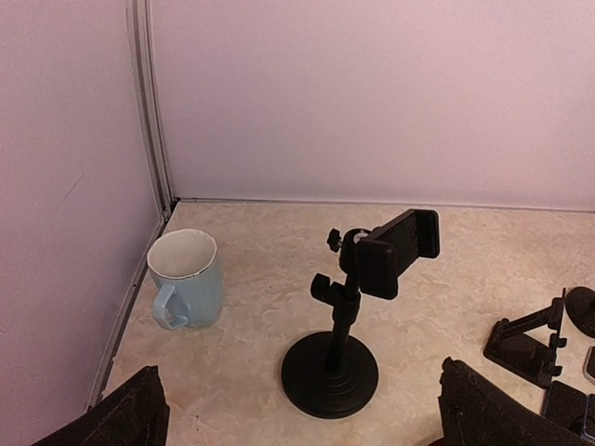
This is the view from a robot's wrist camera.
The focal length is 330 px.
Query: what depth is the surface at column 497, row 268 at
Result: about 0.50 m
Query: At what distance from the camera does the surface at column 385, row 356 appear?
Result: about 0.38 m
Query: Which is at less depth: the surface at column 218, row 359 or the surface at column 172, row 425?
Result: the surface at column 172, row 425
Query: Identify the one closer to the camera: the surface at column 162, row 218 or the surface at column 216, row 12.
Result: the surface at column 216, row 12
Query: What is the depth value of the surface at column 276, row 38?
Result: about 0.48 m
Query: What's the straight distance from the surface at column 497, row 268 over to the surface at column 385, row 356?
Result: about 0.29 m
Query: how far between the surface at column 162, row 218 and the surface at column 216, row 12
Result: about 0.40 m
